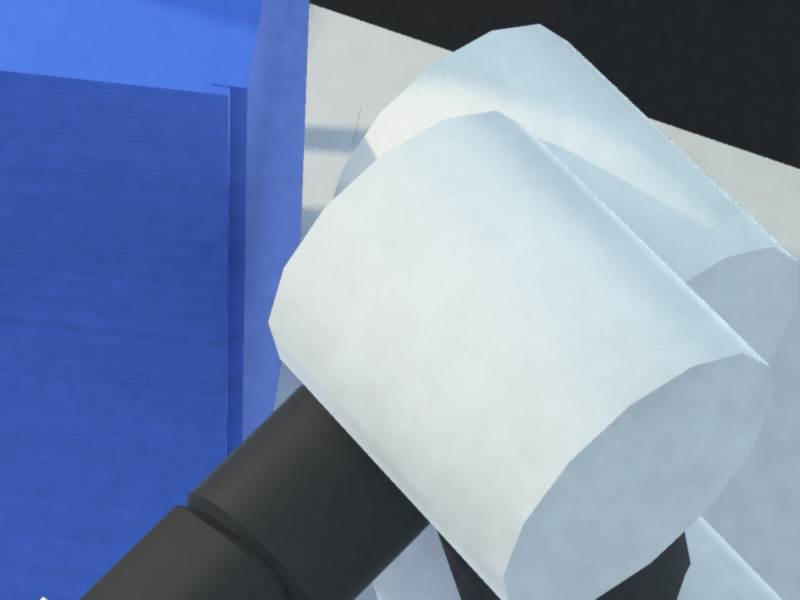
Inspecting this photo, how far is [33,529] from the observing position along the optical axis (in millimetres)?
1259

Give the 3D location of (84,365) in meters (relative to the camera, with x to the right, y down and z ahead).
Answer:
(-0.111, 0.023, 1.171)

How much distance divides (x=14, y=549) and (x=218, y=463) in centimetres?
10.8

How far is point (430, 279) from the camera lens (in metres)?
0.970

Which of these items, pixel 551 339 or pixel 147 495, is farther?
pixel 147 495

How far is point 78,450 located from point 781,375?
1.097 feet

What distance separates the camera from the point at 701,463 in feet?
3.283

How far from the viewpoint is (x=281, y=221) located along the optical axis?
128.9 centimetres

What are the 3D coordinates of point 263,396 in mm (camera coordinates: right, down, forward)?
(-53, 38, 1298)

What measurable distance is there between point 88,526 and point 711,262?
1.102 ft

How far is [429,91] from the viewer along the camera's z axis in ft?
3.453

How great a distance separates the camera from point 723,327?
980mm

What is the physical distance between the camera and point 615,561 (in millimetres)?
1009

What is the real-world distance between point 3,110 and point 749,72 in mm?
941

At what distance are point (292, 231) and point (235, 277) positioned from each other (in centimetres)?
24.1

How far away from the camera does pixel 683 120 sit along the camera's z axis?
6.551 feet

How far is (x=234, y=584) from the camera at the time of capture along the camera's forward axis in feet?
3.296

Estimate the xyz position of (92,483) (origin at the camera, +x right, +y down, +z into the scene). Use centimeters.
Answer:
(-11.4, 6.8, 123.0)

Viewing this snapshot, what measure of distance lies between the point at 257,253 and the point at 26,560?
0.181m

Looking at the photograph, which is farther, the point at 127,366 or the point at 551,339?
the point at 127,366

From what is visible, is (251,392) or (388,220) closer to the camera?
(388,220)
